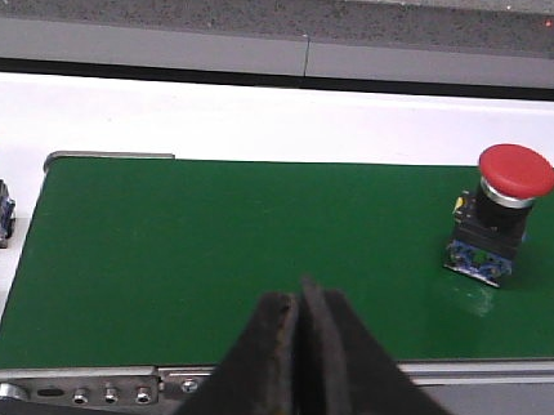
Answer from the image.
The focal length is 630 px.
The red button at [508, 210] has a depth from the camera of 12.9 inches.
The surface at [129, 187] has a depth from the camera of 15.3 inches.
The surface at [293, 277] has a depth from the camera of 13.7 inches.
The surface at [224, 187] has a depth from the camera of 15.5 inches.
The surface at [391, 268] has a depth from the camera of 14.1 inches.
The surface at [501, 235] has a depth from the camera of 13.2 inches.
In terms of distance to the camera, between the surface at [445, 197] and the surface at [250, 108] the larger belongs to the surface at [250, 108].
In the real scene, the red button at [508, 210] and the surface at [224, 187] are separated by 6.6 inches, point to point.
